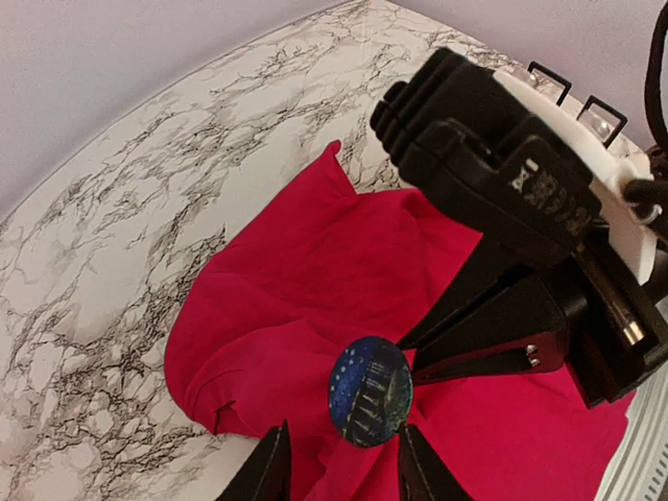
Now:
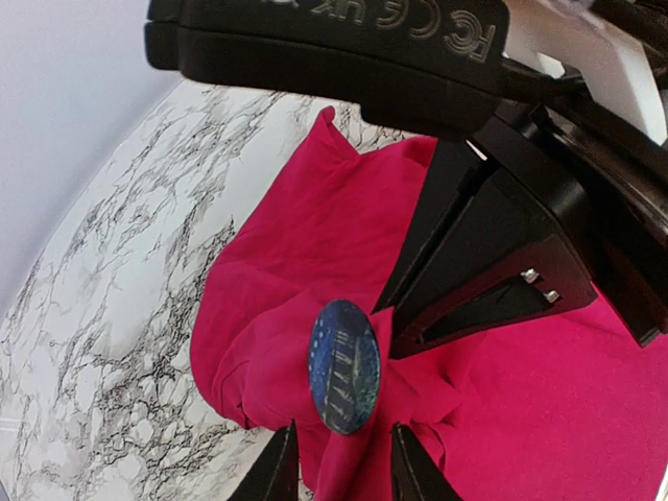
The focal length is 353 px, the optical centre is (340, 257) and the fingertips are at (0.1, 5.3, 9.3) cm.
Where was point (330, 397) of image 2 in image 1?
[354, 415]
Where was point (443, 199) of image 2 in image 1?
[481, 280]
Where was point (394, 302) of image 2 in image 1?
[417, 345]
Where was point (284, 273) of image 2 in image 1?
[271, 293]
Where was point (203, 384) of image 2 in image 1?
[174, 385]
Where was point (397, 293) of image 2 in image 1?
[422, 340]
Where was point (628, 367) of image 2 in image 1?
[564, 423]
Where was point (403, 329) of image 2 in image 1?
[422, 368]
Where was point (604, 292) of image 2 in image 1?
[571, 366]
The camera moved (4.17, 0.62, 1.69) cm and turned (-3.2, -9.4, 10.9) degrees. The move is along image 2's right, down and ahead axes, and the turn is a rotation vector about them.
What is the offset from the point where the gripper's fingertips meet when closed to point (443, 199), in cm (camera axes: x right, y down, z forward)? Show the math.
Same point in image 1: (481, 280)
Lens distortion: small
With the camera's turn undone = (481, 280) rotated by (3.2, 9.4, -10.9) degrees = (553, 226)
Shift in x = 553 - 443 = 110 px
Pixels from centre = 553 - 340 = 213 px
Depth = (focal length * move right - pixels from centre * move ahead) / shift = (353 * 4.17 - 213 * 1.69) / 110 = (1472.01 - 359.97) / 110 = 1112.04 / 110 = 10.1 cm
Right of the camera = (x - centre x) * depth / focal length = (443 - 340) * 10.1 / 353 = 2.9 cm
Down from the camera = (y - centre y) * depth / focal length = (199 - 257) * 10.1 / 353 = -1.7 cm
From the fingertips = (right, down, depth) - fingertips = (2.9, -1.7, 10.1) - (0.1, 5.3, 9.3) = (2.8, -7.0, 0.8) cm
If I closed now, would that point be between the fingertips? no
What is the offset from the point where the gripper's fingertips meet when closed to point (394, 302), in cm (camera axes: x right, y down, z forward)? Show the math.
Same point in image 1: (417, 345)
Lens distortion: small
With the camera's turn undone = (417, 345) rotated by (3.2, 9.4, -10.9) degrees = (493, 306)
Shift in x = 493 - 394 = 99 px
Pixels from centre = 493 - 340 = 153 px
Depth = (focal length * move right - pixels from centre * move ahead) / shift = (353 * 4.17 - 153 * 1.69) / 99 = (1472.01 - 258.57) / 99 = 1213.44 / 99 = 12.3 cm
Right of the camera = (x - centre x) * depth / focal length = (394 - 340) * 12.3 / 353 = 1.9 cm
Down from the camera = (y - centre y) * depth / focal length = (302 - 257) * 12.3 / 353 = 1.6 cm
From the fingertips = (right, down, depth) - fingertips = (1.9, 1.6, 12.3) - (0.1, 5.3, 9.3) = (1.8, -3.7, 3.0) cm
If I closed now, would that point be between the fingertips? no
